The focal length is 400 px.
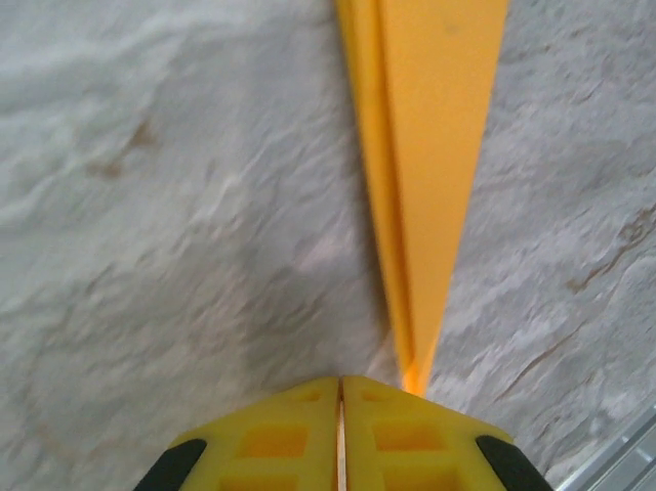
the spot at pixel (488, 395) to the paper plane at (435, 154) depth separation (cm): 4
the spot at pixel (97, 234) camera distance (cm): 6
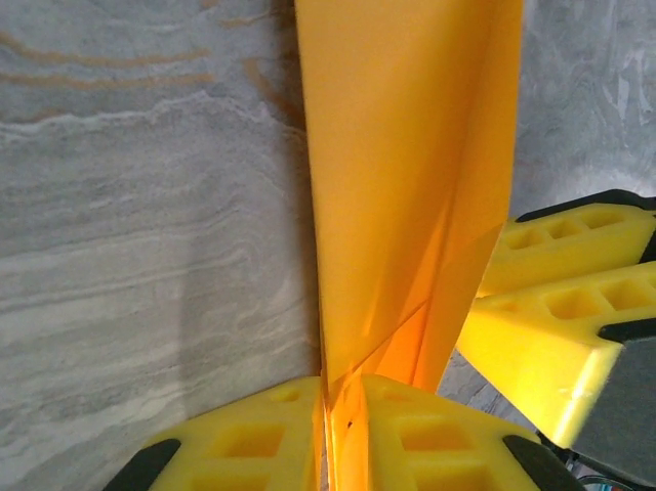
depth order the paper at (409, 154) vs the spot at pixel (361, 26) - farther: paper at (409, 154)
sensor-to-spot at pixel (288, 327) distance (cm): 9
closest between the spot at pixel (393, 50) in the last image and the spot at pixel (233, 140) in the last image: spot at pixel (233, 140) in the last image
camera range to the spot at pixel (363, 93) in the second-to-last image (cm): 7
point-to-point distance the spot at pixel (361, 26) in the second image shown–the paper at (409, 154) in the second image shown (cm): 3
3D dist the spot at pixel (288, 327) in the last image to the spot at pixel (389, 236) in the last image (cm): 4
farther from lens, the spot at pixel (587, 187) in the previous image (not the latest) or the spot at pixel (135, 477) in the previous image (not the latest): spot at pixel (587, 187) in the previous image (not the latest)
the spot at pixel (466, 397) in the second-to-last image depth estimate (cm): 12
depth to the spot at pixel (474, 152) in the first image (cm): 9
